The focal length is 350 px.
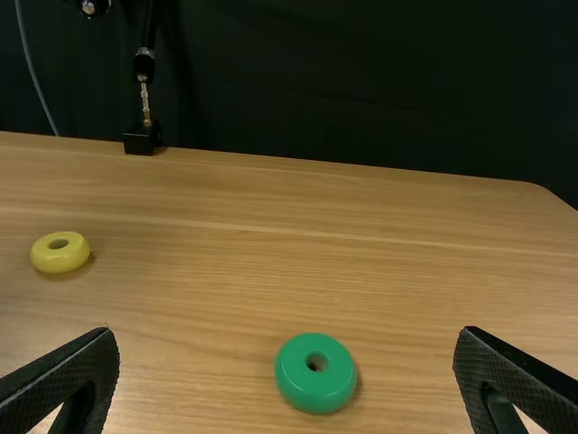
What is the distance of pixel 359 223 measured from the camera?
17.70 inches

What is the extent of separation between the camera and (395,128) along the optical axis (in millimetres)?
662

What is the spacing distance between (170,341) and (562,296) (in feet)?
1.283

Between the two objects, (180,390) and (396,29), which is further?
(396,29)

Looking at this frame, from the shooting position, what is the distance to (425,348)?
0.289m

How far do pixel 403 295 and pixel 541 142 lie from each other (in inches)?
20.56

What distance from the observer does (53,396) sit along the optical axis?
0.232ft

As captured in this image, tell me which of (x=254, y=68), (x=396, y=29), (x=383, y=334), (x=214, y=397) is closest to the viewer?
(x=214, y=397)

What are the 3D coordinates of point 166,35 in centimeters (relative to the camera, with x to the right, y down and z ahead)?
(-20.9, -32.8, 62.3)

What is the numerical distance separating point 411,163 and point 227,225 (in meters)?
0.436

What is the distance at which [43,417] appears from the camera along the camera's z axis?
2.71 inches

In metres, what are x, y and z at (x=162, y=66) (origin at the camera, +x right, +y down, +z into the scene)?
(-0.225, -0.283, 0.649)

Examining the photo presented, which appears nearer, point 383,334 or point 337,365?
point 337,365

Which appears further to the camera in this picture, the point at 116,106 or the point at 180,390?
the point at 116,106

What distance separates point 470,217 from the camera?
492 millimetres

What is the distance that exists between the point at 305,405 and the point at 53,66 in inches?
28.48

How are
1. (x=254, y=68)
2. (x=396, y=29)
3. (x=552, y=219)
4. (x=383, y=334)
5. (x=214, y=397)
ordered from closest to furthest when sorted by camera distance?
(x=214, y=397) → (x=383, y=334) → (x=552, y=219) → (x=396, y=29) → (x=254, y=68)

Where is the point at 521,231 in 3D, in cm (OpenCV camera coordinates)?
(32.2, 1.8, 46.9)

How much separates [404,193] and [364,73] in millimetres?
240

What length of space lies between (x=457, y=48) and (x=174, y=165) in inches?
20.02

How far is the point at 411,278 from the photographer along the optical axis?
365mm

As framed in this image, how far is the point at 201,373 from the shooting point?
0.252 m

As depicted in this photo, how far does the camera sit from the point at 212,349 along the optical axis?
0.270m
